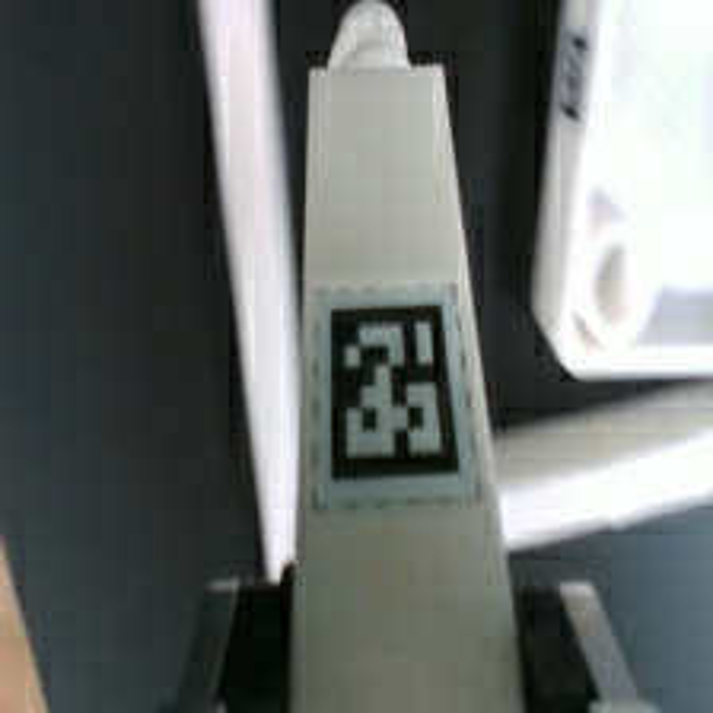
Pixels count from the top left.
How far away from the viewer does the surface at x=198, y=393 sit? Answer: 260 mm
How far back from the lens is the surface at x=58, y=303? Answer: 247 mm
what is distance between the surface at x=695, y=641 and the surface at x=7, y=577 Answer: 402 mm
